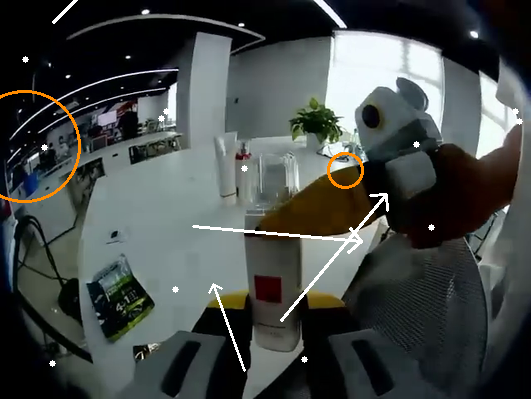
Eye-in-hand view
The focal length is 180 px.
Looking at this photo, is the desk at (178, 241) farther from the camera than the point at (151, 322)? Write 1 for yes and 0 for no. 1
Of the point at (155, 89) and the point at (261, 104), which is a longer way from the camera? The point at (155, 89)
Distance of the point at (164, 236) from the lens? Roughly 0.32 m
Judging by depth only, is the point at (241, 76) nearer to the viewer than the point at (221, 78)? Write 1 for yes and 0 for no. 0
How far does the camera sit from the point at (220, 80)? Roughly 2.25 m
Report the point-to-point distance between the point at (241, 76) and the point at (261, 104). Roughly 0.92 m
